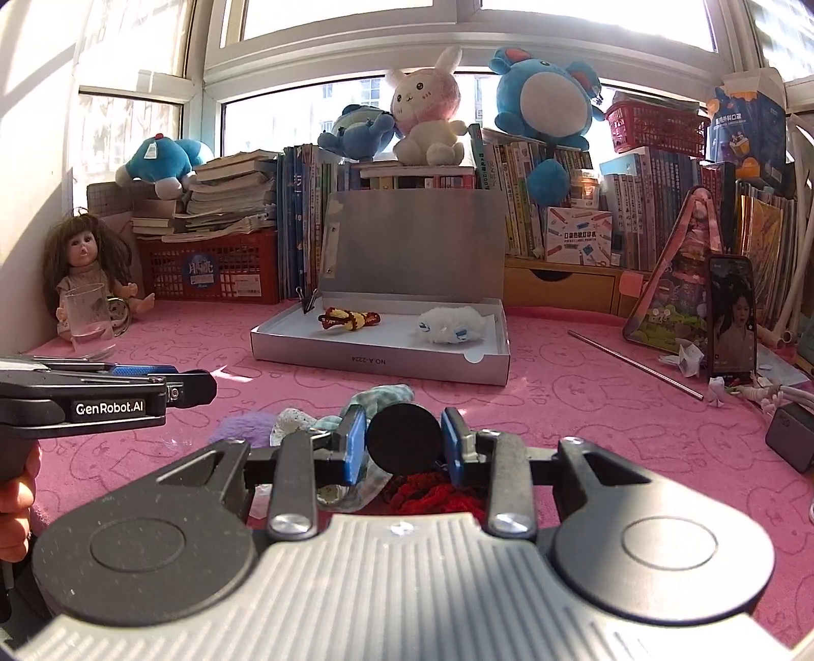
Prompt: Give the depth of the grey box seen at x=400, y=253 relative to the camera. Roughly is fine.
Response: 0.63 metres

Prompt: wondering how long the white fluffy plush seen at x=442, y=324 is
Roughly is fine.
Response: 0.09 metres

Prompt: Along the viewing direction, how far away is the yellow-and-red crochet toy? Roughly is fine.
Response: 0.53 metres

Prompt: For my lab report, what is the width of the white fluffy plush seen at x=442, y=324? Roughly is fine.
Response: 0.05 metres

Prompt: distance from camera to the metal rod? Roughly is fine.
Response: 0.33 metres

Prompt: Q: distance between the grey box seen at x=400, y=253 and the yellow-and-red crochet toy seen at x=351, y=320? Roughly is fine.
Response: 0.16 metres

